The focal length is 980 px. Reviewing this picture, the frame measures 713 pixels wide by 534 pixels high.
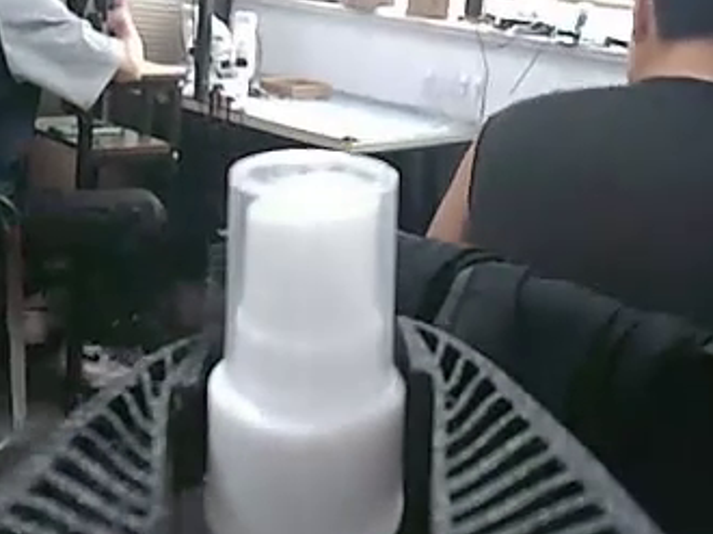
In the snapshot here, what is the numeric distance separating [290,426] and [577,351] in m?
0.630

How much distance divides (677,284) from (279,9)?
2622 millimetres

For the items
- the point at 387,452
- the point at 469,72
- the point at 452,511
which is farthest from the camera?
the point at 469,72

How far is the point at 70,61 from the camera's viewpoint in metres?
2.003

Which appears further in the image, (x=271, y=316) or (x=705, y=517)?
(x=705, y=517)

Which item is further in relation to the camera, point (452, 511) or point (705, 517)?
point (705, 517)

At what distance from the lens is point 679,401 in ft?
2.359

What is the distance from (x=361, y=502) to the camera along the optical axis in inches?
4.68

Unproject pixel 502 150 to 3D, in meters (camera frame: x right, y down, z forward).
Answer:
(0.140, -0.111, 0.930)

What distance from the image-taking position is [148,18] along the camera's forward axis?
10.958 feet

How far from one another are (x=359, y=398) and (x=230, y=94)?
7.850ft

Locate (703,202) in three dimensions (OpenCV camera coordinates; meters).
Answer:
(0.290, -0.054, 0.816)

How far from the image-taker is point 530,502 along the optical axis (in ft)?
0.317

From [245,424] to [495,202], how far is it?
2.691 feet

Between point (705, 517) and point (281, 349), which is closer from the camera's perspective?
point (281, 349)

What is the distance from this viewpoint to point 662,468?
74.1 cm

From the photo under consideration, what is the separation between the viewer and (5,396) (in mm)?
2254

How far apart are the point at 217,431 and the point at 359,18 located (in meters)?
2.981

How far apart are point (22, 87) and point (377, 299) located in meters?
2.026

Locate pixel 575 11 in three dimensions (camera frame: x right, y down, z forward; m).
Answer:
(0.593, -0.687, 2.591)

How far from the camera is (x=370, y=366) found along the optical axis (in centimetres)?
11.7

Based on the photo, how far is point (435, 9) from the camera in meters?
2.819

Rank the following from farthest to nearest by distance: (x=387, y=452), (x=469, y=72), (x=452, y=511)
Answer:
(x=469, y=72), (x=387, y=452), (x=452, y=511)
